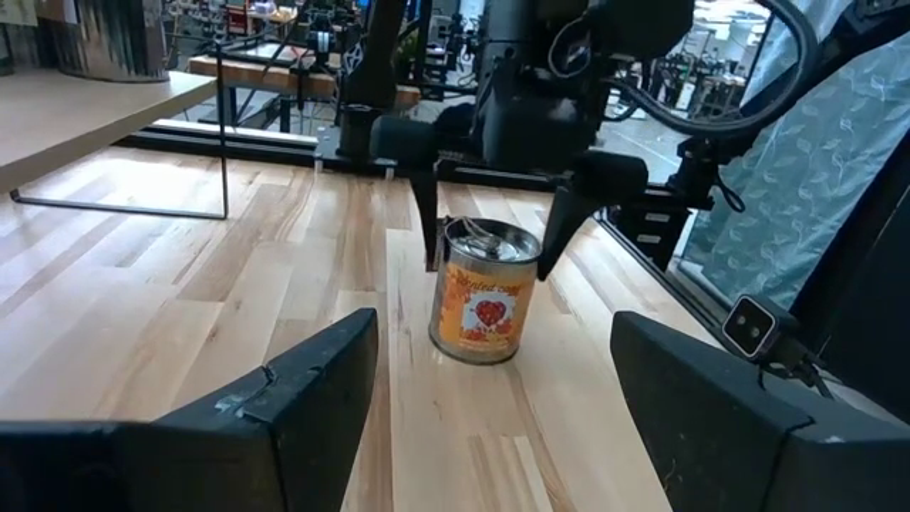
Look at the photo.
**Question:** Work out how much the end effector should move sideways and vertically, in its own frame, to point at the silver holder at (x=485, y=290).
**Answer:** 0.9 cm to the right / 8.0 cm down

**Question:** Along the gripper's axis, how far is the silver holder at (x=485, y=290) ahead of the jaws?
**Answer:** approximately 20.9 cm

